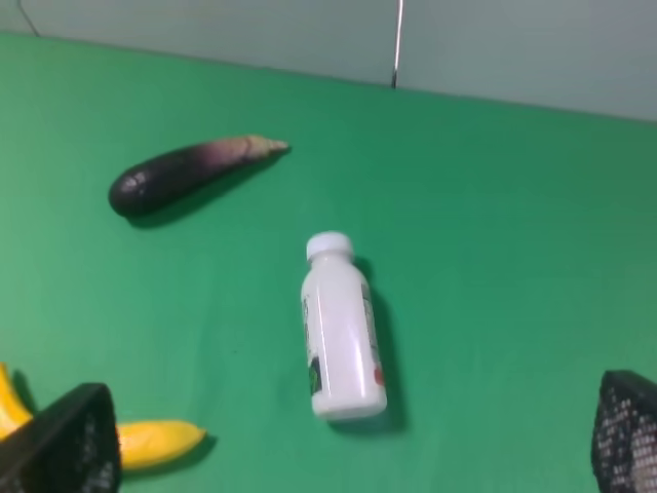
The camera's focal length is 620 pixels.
### For this image, determine the depth of the surface at [515, 31]. Answer in metres. Number only.
0.566

### I'm wondering how far the surface at [93, 242] is from the surface at [515, 31]. Answer in metres. Number only.
0.429

### Depth of the surface at [298, 252] from the viewer in metres? Number only.
0.573

### What's the distance to the surface at [29, 106] from the camera position in metres? Number only.
0.654

### Estimate depth: the surface at [337, 45]. Answer in metres. Number only.
0.628

### What's the depth to the surface at [494, 238] in metres? Number only.
0.574

### Not the pixel distance, the real one: how far is the surface at [29, 106] from the surface at [298, 252] in metres? Number only.
0.330

